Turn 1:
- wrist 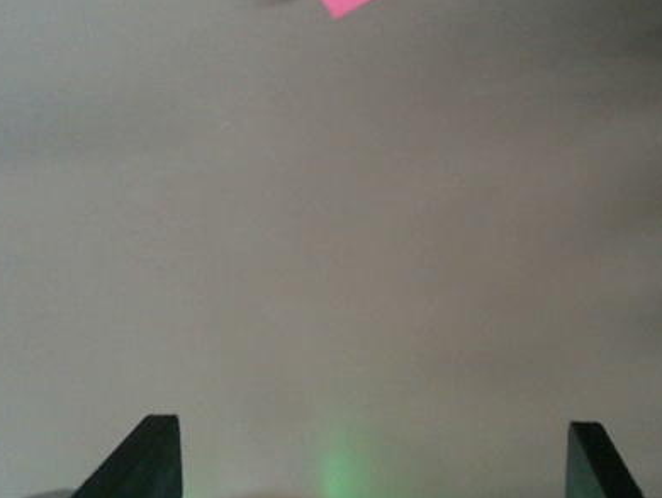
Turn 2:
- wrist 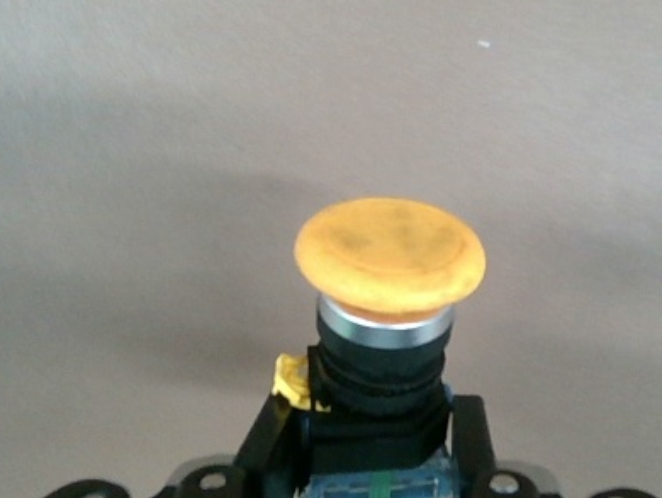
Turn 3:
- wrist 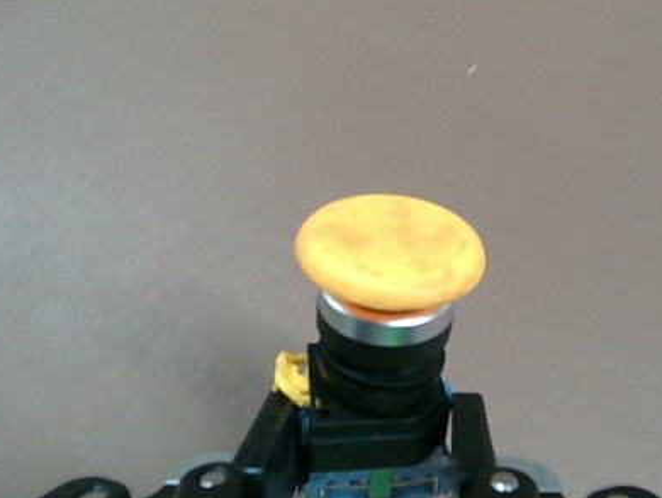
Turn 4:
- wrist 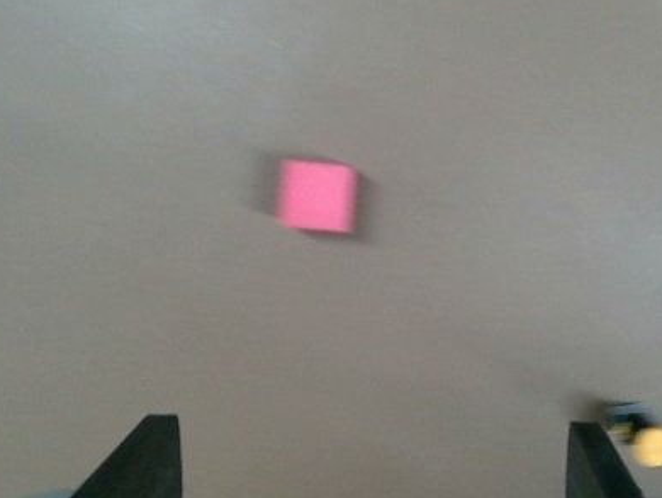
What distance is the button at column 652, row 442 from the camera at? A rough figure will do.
It's about 591 mm away.
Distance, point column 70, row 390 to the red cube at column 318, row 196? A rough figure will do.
It's about 320 mm.
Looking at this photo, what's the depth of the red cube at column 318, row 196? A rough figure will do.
599 mm or so.
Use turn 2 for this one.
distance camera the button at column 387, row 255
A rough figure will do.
Somewhere near 126 mm.
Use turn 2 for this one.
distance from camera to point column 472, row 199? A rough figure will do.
I'd estimate 241 mm.
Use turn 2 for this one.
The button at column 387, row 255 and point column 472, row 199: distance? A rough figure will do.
Around 124 mm.
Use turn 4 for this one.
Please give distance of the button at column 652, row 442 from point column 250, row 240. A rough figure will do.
About 430 mm.
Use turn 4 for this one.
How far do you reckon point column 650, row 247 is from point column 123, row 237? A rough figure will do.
~534 mm
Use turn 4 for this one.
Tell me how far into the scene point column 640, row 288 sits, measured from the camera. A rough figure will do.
It's about 657 mm away.
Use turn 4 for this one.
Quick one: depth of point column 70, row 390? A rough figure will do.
It's roughly 693 mm from the lens.
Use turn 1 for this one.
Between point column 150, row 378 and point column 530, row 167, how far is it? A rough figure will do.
Just about 337 mm.
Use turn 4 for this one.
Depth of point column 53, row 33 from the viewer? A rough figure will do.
648 mm or so.
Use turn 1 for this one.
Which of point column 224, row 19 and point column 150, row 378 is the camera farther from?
The more distant is point column 150, row 378.
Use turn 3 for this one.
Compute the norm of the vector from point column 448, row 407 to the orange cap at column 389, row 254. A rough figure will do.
My estimate is 43 mm.
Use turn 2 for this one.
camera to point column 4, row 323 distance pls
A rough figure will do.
It's 264 mm away.
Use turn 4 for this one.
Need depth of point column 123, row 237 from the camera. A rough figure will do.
It's roughly 671 mm from the lens.
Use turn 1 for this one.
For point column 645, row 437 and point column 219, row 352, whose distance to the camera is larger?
point column 645, row 437
